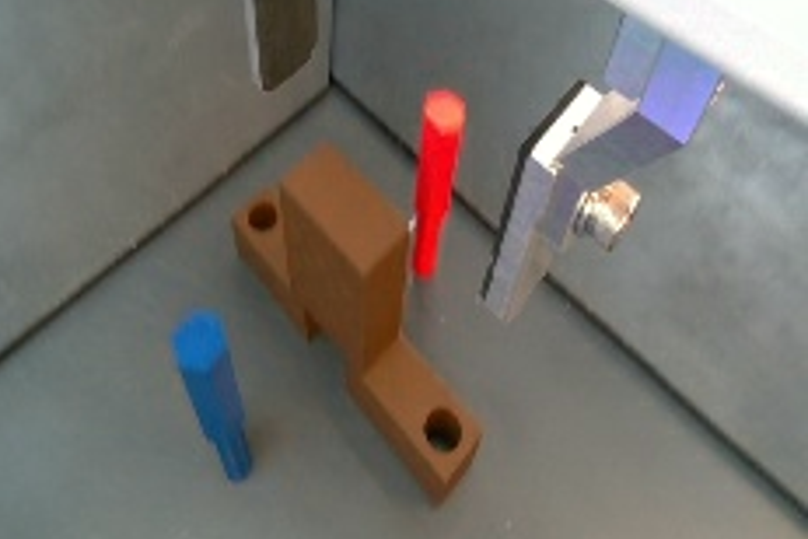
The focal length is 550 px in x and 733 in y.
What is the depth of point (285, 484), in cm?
30.0
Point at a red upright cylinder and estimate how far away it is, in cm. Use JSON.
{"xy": [438, 180], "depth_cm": 30.6}
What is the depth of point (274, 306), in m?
0.354
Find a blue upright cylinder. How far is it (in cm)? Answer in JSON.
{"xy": [215, 397], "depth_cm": 23.3}
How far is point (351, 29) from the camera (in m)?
0.436
